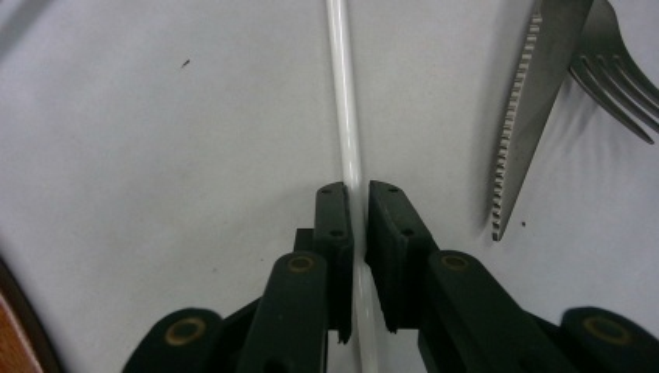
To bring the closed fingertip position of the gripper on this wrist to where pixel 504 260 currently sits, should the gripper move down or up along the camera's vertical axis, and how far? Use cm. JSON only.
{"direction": "down", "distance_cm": 1.7}

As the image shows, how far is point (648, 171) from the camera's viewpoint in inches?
4.62

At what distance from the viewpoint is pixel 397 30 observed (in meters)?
0.114

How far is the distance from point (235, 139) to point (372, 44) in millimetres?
56

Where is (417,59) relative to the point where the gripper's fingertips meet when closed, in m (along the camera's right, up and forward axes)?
(0.020, 0.051, 0.001)

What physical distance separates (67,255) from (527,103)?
0.152 m

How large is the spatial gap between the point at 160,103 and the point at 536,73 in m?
0.120

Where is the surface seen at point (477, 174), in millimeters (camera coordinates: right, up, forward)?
(50, 4, 114)

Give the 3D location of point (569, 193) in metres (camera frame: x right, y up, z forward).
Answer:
(0.083, -0.002, 0.115)

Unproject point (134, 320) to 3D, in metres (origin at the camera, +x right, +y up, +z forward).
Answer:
(-0.061, -0.042, 0.105)

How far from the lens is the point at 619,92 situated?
0.347ft

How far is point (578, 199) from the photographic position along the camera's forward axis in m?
0.116

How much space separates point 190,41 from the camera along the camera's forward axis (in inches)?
4.33

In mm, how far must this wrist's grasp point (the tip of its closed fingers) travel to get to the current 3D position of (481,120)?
52

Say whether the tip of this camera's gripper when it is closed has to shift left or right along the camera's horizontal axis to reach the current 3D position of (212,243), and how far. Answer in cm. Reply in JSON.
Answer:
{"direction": "left", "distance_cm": 4.7}

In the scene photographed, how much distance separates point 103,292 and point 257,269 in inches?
1.91

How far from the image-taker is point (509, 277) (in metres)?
0.113

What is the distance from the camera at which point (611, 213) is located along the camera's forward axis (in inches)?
4.57

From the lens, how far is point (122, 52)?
109 millimetres

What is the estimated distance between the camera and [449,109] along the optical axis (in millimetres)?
114

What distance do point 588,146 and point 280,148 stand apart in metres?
0.106

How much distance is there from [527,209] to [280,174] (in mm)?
84
